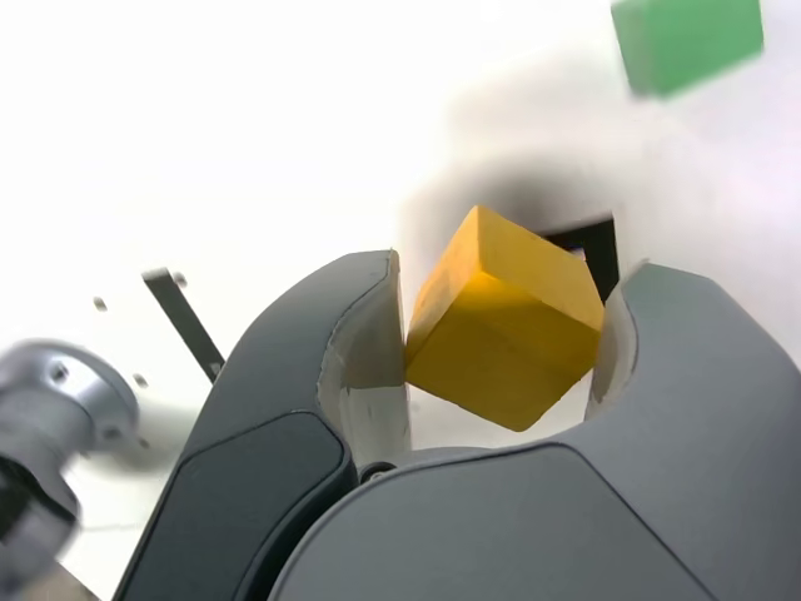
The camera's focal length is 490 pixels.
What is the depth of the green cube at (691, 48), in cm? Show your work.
Physical span ≈ 5.8 cm
Edge pixels: (620, 48), (762, 48)
Apparent span = 762 − 620 = 142 px
Depth = focal length × physical span / apparent span = 490 × 5.8 / 142 = 20.0 cm
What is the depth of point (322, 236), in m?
0.29
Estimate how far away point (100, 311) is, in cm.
32.9
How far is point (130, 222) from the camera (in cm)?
29.4
